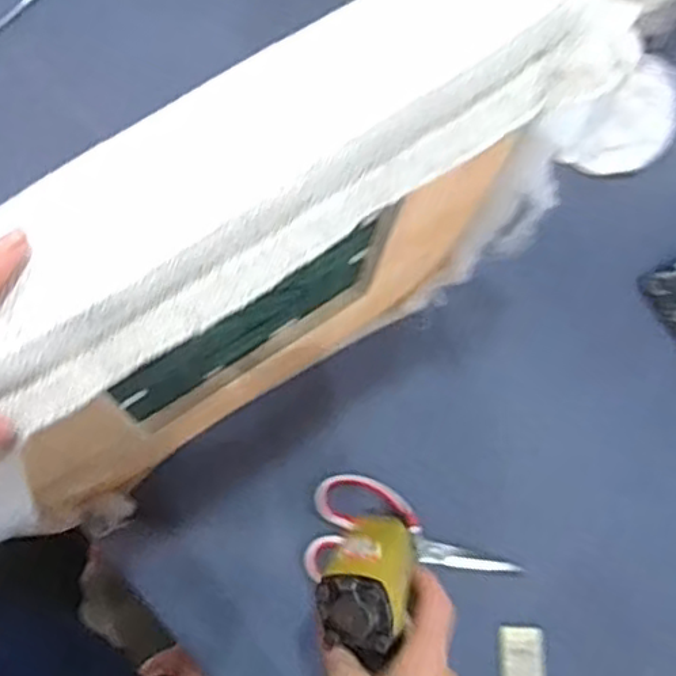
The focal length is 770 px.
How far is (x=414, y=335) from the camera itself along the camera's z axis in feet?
2.658

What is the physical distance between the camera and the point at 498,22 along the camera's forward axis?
408 millimetres

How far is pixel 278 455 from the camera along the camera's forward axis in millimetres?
775

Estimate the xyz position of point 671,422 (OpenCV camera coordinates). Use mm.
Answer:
(317, 79, 880)

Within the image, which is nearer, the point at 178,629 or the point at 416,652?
the point at 416,652

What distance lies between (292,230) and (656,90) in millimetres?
633

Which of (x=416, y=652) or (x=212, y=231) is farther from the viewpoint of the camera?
(x=416, y=652)

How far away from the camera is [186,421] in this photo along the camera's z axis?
682 millimetres

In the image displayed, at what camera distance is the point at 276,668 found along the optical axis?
0.730 m

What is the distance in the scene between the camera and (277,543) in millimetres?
761

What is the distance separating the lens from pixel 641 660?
0.828 m

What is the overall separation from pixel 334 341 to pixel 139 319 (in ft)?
1.340

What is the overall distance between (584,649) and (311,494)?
286 mm

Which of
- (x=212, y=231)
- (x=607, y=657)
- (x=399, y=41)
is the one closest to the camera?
(x=212, y=231)

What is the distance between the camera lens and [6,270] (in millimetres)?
323

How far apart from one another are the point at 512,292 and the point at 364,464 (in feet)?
0.751

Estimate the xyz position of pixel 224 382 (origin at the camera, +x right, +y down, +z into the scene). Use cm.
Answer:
(-10.5, 3.7, 67.2)

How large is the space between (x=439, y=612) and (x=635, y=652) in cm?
37.1

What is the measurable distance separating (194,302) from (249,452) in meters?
0.407

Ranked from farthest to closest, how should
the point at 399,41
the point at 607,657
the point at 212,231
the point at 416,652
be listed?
the point at 607,657, the point at 416,652, the point at 399,41, the point at 212,231

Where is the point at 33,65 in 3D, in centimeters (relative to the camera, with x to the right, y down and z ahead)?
(-35.5, -31.7, 82.1)

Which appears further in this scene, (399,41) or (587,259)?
(587,259)

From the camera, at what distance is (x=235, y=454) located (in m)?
0.765
